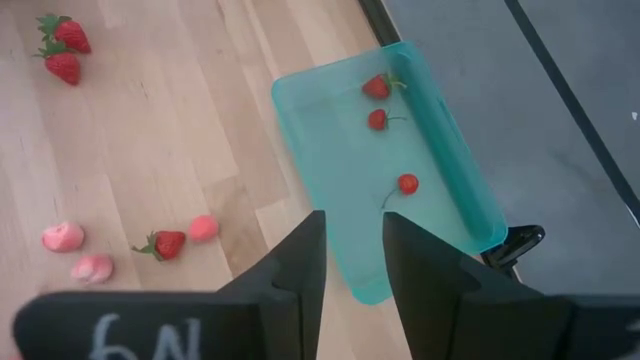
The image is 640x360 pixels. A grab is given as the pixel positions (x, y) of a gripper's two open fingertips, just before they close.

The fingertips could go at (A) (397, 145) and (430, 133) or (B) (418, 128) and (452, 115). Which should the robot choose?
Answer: B

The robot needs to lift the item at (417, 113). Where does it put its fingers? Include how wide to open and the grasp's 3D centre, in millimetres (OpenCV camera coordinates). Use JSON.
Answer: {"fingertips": [[353, 50], [384, 108]], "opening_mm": 86, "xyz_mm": [62, -124, 408]}

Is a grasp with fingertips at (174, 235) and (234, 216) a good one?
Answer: No

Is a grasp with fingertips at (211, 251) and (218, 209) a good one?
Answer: Yes

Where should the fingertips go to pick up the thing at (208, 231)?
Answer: [[195, 250], [216, 209]]

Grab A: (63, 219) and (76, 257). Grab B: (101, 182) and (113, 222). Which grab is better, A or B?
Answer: A

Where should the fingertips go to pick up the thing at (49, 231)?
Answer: [[63, 262], [76, 213]]

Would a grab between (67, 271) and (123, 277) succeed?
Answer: Yes

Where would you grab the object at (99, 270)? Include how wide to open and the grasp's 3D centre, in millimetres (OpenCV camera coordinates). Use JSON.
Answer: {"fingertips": [[95, 292], [99, 245]], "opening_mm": 48, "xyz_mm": [-232, 94, 337]}

